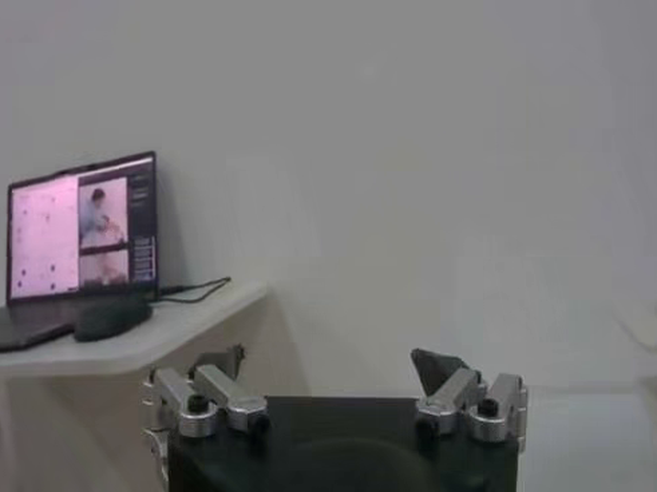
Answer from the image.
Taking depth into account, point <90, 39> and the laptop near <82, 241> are 37 cm apart.
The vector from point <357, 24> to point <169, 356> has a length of 64 cm.
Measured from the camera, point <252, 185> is 73 cm away.
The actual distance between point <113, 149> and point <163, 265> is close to 23 cm.
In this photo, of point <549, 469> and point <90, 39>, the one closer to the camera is point <549, 469>.
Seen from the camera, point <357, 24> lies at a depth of 66 cm.
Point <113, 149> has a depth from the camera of 80 cm.
